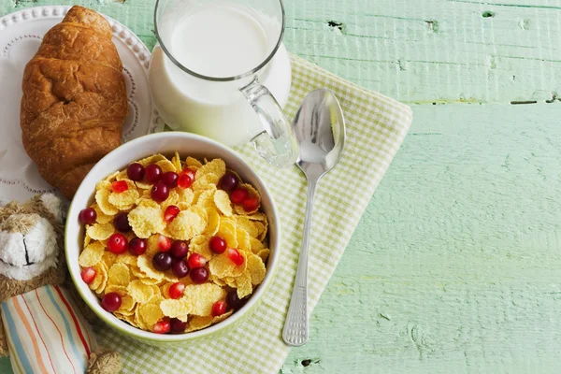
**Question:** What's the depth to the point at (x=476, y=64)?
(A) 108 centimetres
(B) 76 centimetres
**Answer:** B

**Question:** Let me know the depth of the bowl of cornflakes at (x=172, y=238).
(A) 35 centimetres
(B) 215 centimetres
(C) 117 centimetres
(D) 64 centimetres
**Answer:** D

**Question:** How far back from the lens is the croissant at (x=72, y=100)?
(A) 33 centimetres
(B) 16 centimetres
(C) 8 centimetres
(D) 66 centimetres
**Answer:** D

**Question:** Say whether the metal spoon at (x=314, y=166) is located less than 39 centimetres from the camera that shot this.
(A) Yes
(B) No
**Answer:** B

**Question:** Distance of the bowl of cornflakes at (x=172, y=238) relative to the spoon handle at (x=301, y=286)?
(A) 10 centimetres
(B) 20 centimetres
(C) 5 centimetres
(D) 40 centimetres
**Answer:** A

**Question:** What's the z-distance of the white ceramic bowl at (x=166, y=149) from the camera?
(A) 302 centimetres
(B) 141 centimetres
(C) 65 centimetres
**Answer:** C

